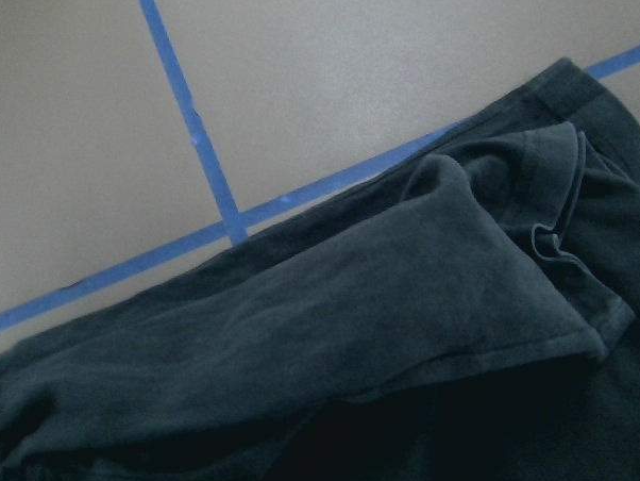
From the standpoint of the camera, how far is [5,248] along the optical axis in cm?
28.2

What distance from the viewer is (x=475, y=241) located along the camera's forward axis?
0.20 meters

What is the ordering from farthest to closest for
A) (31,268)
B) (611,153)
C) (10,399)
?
(31,268)
(611,153)
(10,399)

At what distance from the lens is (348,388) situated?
0.624 ft

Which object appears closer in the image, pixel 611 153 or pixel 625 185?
pixel 625 185

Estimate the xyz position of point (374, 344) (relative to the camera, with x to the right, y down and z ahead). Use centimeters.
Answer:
(2.1, 4.0, 19.1)

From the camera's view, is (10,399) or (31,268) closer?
(10,399)

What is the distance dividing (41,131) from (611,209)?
32.8 centimetres

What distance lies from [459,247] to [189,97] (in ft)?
0.65

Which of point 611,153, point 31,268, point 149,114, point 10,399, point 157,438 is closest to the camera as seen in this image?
point 157,438

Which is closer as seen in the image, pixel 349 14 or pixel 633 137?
pixel 633 137

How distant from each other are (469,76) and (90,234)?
23.8cm

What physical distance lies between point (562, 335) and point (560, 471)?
61 mm

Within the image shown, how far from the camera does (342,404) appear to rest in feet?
0.69

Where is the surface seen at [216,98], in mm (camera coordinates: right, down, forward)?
(-64, -88, 303)

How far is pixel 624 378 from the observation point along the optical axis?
0.707ft

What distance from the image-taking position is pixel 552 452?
0.21 metres

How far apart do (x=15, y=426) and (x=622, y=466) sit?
0.865 ft

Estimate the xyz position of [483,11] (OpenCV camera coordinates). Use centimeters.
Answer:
(10.2, -14.3, 30.5)

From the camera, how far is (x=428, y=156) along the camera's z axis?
0.22 m

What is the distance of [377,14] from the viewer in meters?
0.31

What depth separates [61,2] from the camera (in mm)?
346

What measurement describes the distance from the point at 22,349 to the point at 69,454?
0.228 ft
